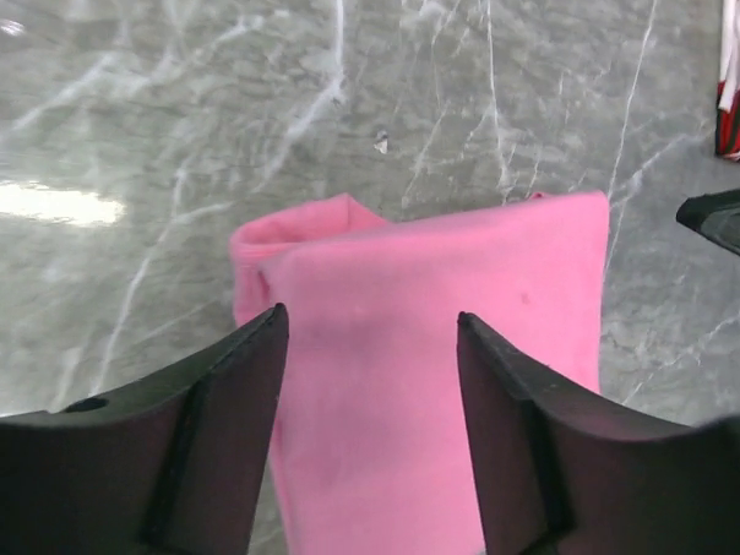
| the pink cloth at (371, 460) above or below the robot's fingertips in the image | below |
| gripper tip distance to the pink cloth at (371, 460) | 13.8cm |
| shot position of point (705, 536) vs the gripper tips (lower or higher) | lower |
